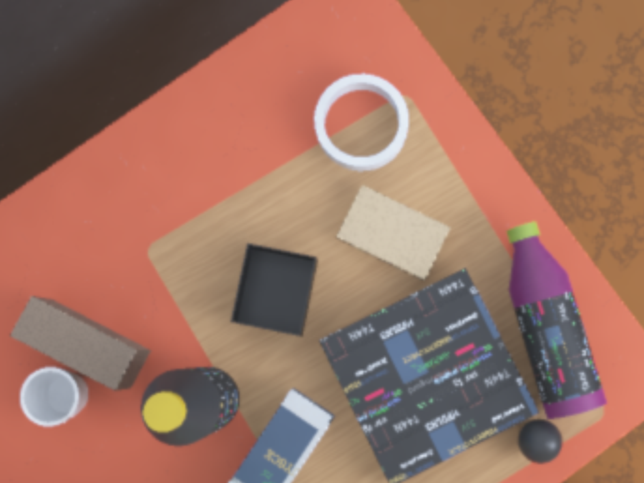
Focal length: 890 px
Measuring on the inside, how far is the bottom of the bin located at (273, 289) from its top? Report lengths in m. 0.034
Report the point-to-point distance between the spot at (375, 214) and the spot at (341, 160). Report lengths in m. 0.063
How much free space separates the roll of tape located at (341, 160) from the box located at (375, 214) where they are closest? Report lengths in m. 0.017
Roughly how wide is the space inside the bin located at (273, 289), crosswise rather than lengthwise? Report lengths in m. 0.065
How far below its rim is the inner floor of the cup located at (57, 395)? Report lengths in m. 0.047
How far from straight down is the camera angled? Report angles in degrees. 8
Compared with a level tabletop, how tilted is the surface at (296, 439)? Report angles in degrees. 0
